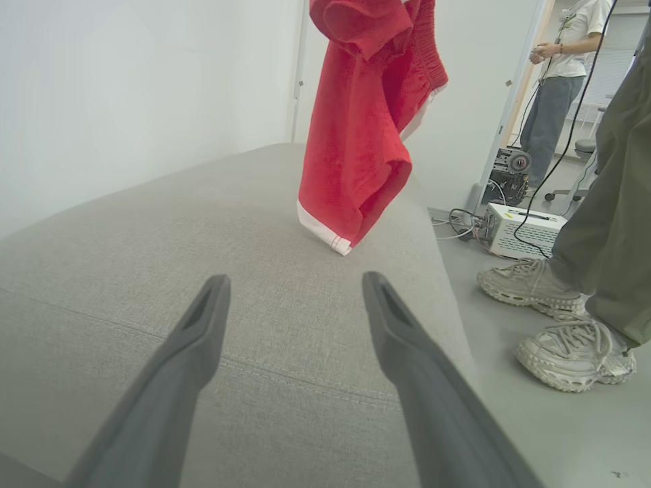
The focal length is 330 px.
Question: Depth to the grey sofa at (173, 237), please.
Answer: 352 mm

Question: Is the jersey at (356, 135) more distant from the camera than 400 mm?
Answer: No

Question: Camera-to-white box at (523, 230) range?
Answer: 1244 mm

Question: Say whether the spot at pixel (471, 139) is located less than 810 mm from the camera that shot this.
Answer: No

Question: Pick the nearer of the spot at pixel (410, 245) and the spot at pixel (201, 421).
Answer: The spot at pixel (201, 421)

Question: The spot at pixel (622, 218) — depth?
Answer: 626 mm

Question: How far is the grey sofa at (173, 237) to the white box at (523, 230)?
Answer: 1258 mm

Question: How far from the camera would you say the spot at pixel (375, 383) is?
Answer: 243 mm

